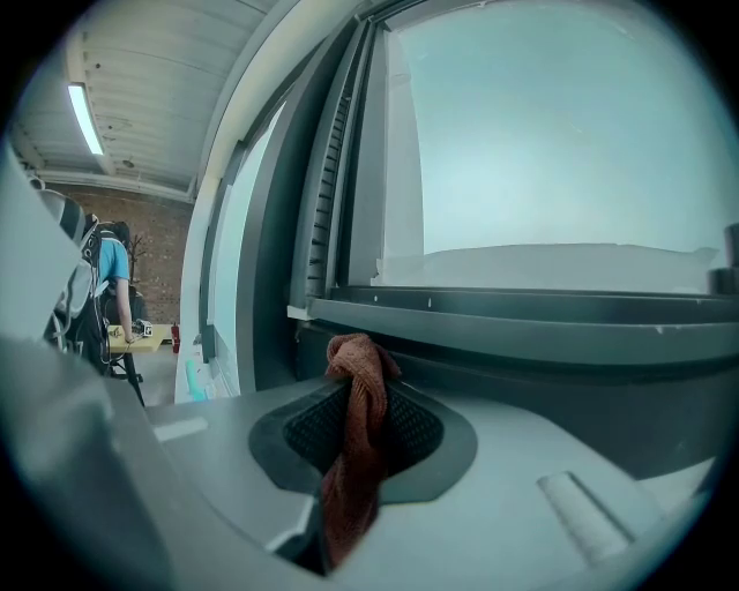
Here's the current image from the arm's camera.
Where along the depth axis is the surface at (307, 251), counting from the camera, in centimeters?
13.5 cm.

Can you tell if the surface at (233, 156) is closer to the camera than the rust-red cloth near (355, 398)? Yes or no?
No.

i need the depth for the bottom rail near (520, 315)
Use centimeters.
6.6 cm.

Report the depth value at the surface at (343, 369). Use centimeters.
9.5 cm.

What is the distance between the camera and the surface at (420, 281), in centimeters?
16.5 cm.

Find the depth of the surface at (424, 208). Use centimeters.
16.7 cm.

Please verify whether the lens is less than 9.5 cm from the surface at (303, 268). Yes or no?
No.

